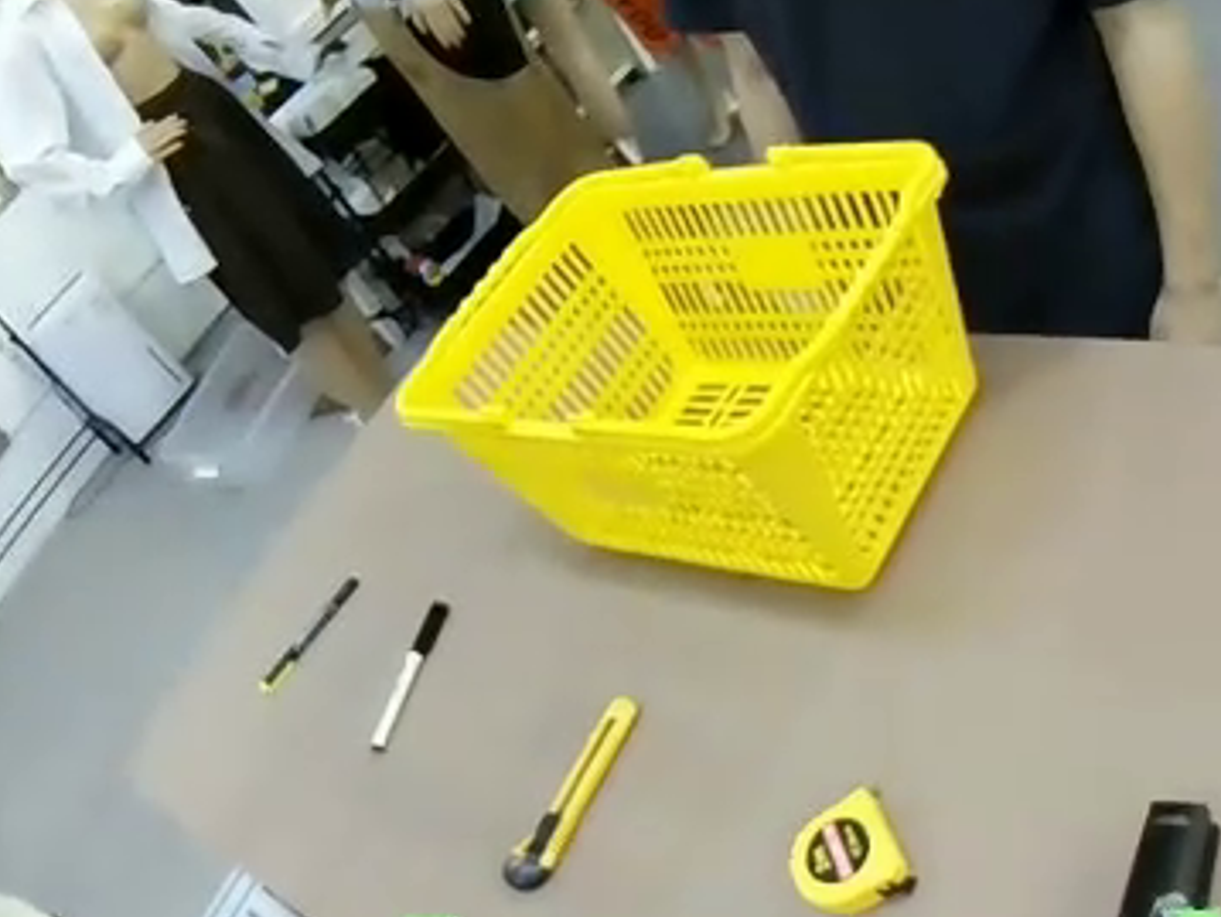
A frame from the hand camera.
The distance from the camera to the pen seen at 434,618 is ninety-nine centimetres.
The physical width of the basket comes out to thirty-nine centimetres.
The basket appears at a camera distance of one hundred centimetres.
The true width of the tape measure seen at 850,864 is six centimetres.
